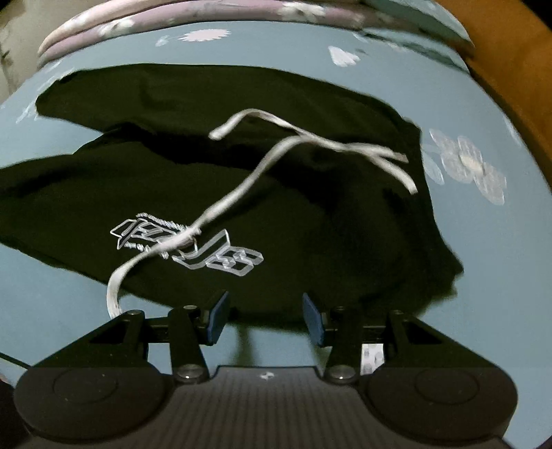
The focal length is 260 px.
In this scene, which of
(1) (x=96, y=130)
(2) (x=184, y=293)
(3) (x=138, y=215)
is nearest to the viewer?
(2) (x=184, y=293)

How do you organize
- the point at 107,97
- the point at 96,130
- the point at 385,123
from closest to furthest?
the point at 385,123 < the point at 96,130 < the point at 107,97

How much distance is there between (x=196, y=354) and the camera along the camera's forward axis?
63 mm

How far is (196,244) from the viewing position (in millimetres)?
213

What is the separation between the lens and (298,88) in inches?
13.17

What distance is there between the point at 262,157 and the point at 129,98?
0.310m

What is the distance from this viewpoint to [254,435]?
3.7cm

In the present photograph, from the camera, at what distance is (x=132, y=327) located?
72 millimetres

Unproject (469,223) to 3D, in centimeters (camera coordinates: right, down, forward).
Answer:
(25.1, -1.7, 24.9)

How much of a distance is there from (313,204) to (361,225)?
5.0 cm

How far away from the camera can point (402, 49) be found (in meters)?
0.584

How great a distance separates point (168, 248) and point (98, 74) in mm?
565

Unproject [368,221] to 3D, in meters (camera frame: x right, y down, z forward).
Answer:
(0.080, -0.013, 0.195)

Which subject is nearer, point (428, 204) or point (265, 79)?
point (428, 204)

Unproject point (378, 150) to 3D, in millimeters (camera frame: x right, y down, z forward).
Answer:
(111, -89, 235)

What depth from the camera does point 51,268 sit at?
19.8cm

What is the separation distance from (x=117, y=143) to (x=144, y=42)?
59.7cm

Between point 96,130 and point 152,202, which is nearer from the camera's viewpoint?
point 152,202

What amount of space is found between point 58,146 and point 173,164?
0.267 meters

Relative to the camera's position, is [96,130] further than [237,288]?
Yes

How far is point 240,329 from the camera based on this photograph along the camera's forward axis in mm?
188

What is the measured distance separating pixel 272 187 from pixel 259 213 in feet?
0.093

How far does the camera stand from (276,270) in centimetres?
20.3
